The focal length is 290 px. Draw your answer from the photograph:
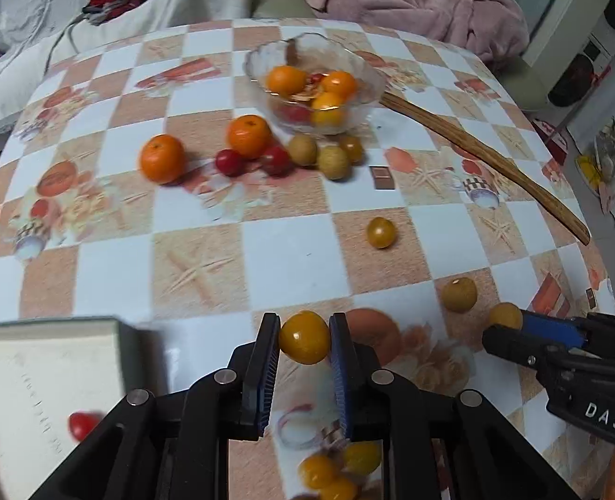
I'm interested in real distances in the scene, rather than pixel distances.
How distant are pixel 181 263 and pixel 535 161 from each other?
441 mm

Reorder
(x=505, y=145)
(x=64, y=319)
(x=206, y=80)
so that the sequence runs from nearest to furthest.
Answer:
1. (x=64, y=319)
2. (x=206, y=80)
3. (x=505, y=145)

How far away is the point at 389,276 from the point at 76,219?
0.825 ft

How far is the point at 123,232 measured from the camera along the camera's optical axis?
0.183 m

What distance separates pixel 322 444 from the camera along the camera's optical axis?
0.146m

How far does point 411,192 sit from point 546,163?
0.924 feet

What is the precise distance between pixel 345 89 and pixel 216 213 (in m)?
0.164

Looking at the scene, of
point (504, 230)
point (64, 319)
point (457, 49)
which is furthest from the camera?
point (457, 49)

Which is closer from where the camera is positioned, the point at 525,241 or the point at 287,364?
the point at 287,364

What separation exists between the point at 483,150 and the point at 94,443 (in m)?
0.371

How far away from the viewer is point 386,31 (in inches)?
14.28

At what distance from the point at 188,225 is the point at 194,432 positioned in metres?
0.162

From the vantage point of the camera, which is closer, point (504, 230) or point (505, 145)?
point (504, 230)

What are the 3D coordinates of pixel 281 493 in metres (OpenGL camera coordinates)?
(-0.015, -0.147, -0.129)

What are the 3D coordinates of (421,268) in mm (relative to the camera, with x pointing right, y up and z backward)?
(85, -14, -204)

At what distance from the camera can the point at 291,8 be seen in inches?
20.19

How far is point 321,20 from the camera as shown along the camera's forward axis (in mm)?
344

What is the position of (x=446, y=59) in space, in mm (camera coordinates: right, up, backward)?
(232, 315, -365)

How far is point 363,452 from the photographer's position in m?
0.133

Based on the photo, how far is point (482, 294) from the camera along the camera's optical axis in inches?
7.99

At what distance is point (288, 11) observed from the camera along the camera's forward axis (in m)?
0.513

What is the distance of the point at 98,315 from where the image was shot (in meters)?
0.156

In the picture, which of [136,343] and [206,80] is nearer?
[136,343]
